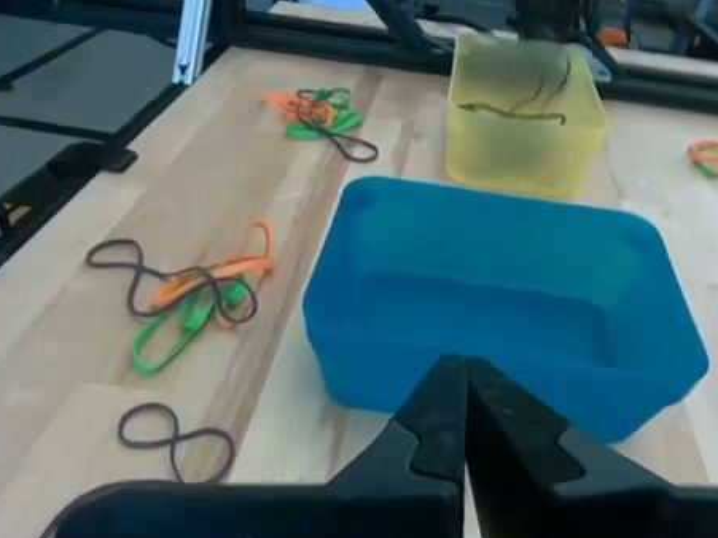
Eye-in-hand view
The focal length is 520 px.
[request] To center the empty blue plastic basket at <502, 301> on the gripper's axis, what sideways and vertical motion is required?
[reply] right by 45 mm / down by 73 mm
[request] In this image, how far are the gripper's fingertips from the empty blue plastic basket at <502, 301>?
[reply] roughly 236 mm
